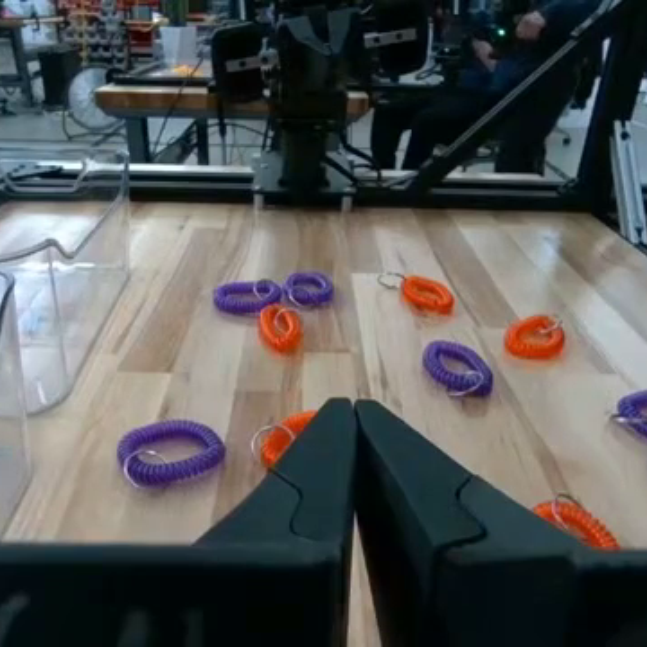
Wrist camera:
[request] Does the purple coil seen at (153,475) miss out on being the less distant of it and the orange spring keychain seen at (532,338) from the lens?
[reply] No.
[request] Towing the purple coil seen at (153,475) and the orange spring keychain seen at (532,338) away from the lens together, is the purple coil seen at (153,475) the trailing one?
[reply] Yes.
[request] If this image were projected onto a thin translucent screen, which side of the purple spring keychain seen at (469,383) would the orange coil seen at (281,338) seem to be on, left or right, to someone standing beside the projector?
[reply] Left.
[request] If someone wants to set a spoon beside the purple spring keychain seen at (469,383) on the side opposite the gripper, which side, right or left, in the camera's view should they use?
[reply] Right.
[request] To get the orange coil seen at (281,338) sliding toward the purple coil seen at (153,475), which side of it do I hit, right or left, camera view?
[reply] Right.
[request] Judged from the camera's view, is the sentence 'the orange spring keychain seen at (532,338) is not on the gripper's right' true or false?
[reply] False.
